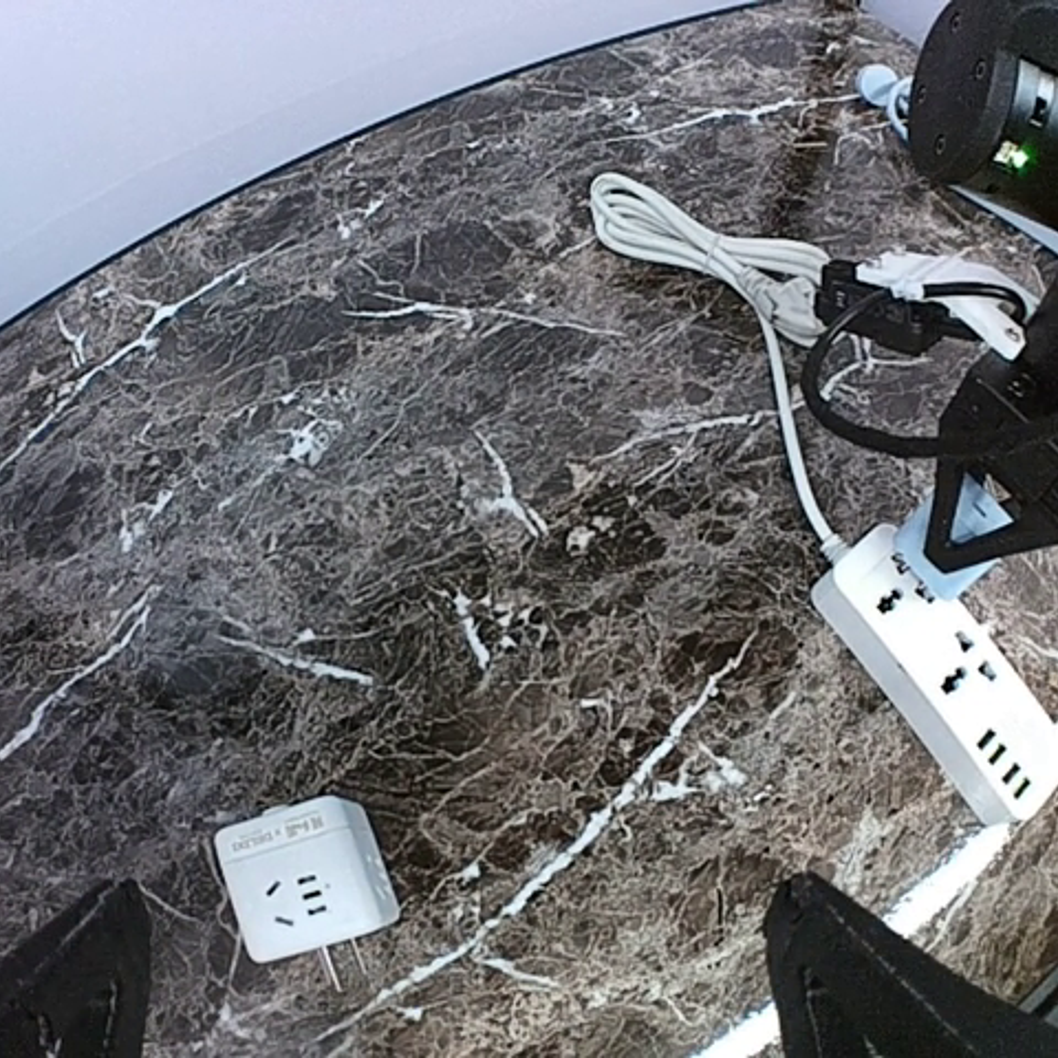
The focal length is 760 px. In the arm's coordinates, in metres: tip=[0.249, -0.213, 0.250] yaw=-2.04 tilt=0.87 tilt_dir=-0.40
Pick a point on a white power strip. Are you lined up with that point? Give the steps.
White power strip: at (920, 644)
Going straight down, the gripper lands at: (511, 891)
Error right in the picture ≈ 0.194 m
Error up in the picture ≈ 0.091 m
Picture right, in the arm's axes = (cos(yaw), sin(yaw)) = (cos(-2.04), sin(-2.04)) = (-0.452, -0.892)
Picture up, in the arm's axes = (-sin(yaw), cos(yaw)) = (0.892, -0.452)
Move = error right * picture right + error up * picture up = 0.194 * (-0.452, -0.892) + 0.091 * (0.892, -0.452) = (-0.007, -0.214) m
New position = tip + move = (0.249, -0.213) + (-0.007, -0.214) = (0.242, -0.427) m
Distance to move = sqrt((-0.007)^2 + (-0.214)^2) = 0.214 m
Lined up (within 0.02 m)? 0.214 >= 0.02, so no
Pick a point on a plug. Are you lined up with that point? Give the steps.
Plug: at (303, 869)
Going straight down, the gripper lands at: (511, 891)
Error right in the picture ≈ -0.079 m
Error up in the picture ≈ 0.009 m
Picture right, in the arm's axes = (cos(yaw), sin(yaw)) = (cos(-2.04), sin(-2.04)) = (-0.452, -0.892)
Picture up, in the arm's axes = (-sin(yaw), cos(yaw)) = (0.892, -0.452)
Move = error right * picture right + error up * picture up = -0.079 * (-0.452, -0.892) + 0.009 * (0.892, -0.452) = (0.044, 0.066) m
New position = tip + move = (0.249, -0.213) + (0.044, 0.066) = (0.293, -0.147) m
Distance to move = sqrt(0.044^2 + 0.066^2) = 0.079 m
Lined up (within 0.02 m)? 0.079 >= 0.02, so no
